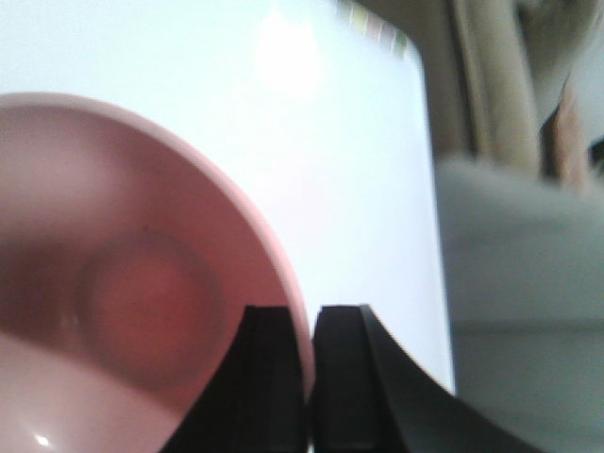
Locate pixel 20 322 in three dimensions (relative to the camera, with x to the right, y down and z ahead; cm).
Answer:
(-9.8, 3.8, 16.5)

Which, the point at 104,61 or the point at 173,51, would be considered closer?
the point at 104,61

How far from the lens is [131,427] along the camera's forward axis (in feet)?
0.549

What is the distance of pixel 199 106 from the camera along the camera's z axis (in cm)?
43.1

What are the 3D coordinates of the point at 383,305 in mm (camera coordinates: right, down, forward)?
(92, 98, 507)

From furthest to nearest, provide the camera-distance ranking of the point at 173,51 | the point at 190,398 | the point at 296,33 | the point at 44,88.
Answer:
the point at 296,33 → the point at 173,51 → the point at 44,88 → the point at 190,398

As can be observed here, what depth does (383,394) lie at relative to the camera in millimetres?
80

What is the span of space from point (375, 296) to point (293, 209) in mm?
134

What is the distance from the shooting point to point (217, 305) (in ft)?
0.560

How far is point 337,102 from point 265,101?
0.357 feet

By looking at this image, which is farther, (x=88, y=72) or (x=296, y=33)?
(x=296, y=33)

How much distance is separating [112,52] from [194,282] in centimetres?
29.7

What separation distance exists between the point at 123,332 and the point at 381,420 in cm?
12.2

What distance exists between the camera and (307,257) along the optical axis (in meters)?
0.460

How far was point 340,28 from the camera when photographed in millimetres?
604

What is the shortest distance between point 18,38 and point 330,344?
0.366 meters

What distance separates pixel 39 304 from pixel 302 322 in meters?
0.114

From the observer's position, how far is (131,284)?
6.82 inches

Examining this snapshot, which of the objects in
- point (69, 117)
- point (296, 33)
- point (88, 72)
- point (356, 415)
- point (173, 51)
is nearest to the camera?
point (356, 415)

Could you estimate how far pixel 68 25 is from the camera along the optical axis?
37.5 centimetres

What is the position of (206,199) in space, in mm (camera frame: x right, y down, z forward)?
(-31, -5, 157)

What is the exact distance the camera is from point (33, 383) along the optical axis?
0.166 metres

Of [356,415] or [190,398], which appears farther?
[190,398]
